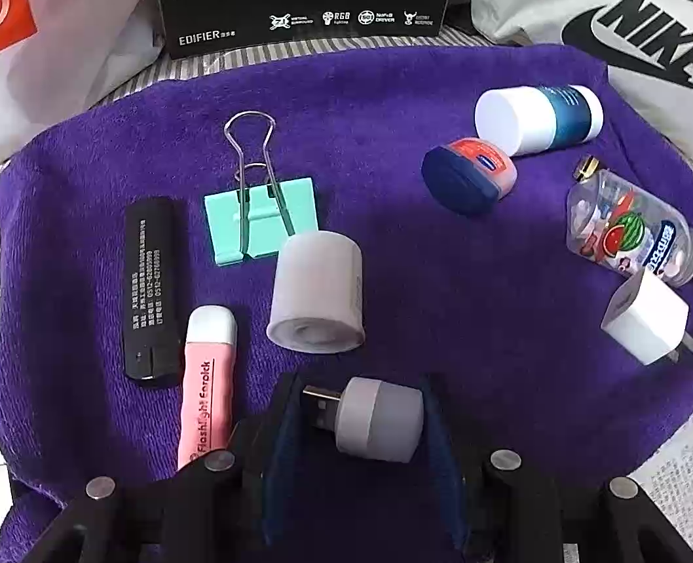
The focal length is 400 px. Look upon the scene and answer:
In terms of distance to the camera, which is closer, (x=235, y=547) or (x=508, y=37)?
(x=235, y=547)

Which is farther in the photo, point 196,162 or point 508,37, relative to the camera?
point 508,37

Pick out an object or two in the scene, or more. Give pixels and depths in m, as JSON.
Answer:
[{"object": "grey cylinder", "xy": [316, 293], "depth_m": 0.117}, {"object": "pink flashlight", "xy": [207, 378], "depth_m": 0.117}, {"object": "purple towel", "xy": [433, 234], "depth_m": 0.164}, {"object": "blue-and-white bottle", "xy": [538, 119], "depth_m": 0.168}, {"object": "small grey USB night-light", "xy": [367, 417], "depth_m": 0.104}]

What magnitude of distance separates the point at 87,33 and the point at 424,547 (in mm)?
289

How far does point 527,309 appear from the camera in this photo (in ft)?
0.488

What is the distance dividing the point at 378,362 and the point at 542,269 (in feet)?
0.275

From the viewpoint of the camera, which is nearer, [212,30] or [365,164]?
[365,164]

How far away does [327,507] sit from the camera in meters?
0.109

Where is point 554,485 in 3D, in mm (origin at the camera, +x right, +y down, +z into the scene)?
(42, 42, 66)

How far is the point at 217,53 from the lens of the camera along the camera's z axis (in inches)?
9.66

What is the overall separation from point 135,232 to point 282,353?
0.253ft

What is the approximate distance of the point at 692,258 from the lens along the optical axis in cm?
13.9

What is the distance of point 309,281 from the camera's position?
0.119 meters

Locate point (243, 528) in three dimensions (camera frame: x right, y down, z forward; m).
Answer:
(-0.020, 0.047, 0.065)

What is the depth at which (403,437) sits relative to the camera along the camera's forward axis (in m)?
0.103

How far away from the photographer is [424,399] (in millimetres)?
109

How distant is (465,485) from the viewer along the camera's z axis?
73 millimetres

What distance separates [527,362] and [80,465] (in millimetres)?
158
